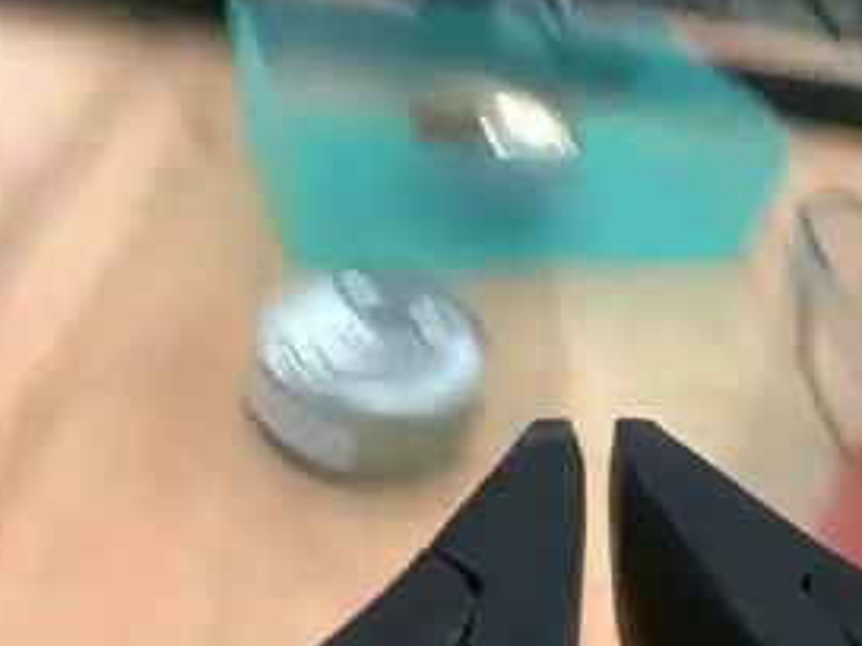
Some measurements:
Please report the distance between the lens and the can at pixel (369, 372). Answer in inches.
Answer: 13.8 in
For a two-finger grasp, how wide is the can at pixel (369, 372), in inches?
Answer: 3.0 in
